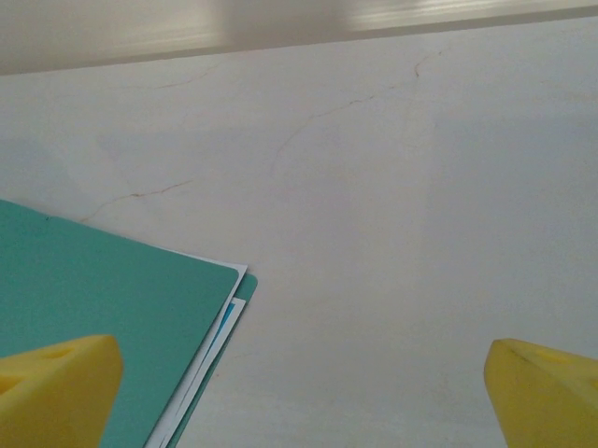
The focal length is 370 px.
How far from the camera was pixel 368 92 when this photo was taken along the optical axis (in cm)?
31.2

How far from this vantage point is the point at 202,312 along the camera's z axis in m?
0.197

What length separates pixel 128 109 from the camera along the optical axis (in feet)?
1.235

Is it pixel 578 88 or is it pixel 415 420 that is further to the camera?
pixel 578 88

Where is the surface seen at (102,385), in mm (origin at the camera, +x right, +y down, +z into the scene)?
(-47, 39, 87)

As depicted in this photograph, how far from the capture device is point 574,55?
294 mm

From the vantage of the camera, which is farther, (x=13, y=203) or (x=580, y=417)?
(x=13, y=203)

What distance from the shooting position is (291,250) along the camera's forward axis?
0.706 ft

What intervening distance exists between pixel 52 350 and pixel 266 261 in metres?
0.137

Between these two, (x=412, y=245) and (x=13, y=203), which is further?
(x=13, y=203)

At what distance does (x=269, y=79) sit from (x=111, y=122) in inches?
6.44

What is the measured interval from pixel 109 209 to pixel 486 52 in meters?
0.340

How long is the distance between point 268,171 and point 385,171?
8.3 centimetres

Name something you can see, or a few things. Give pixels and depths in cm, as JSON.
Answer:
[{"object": "files", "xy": [218, 336], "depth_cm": 18.7}]

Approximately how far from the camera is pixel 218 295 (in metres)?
0.203

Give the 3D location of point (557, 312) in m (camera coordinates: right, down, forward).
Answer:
(0.117, 0.040, 0.164)

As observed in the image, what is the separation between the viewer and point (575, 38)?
0.309m

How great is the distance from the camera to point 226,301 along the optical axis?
199mm
